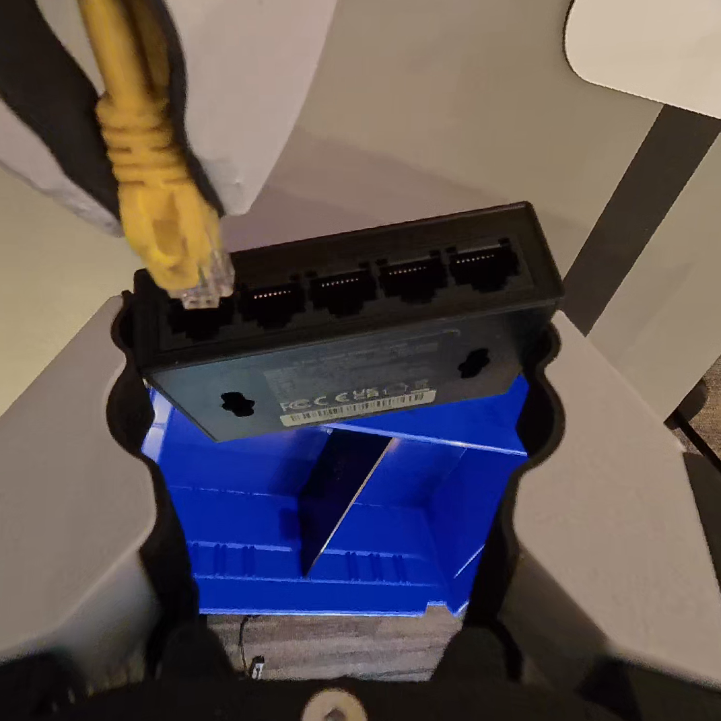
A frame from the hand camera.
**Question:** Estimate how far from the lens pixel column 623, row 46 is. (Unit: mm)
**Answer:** 292

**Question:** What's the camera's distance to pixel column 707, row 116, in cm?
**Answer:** 33.4

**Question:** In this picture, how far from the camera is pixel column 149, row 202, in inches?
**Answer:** 3.1

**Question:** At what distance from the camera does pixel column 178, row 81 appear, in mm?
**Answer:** 62

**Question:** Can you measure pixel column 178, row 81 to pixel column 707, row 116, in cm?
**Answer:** 37.1

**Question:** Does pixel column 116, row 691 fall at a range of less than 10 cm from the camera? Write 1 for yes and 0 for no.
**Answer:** 1

